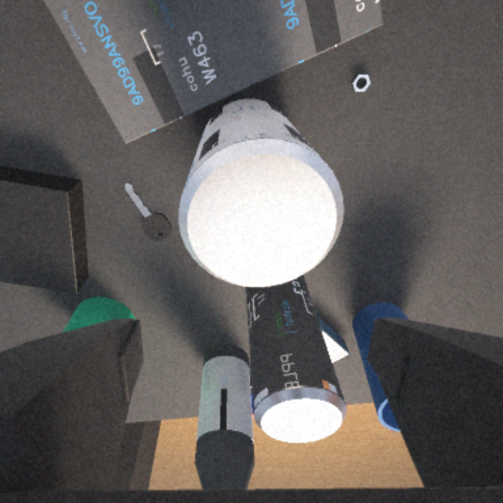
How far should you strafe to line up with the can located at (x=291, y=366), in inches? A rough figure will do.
1 inch to the right
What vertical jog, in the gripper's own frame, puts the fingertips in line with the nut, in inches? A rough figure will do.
3 inches up
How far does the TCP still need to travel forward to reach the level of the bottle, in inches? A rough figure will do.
5 inches
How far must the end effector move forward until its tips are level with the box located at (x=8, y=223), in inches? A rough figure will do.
6 inches
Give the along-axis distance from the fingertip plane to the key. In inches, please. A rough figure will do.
7 inches
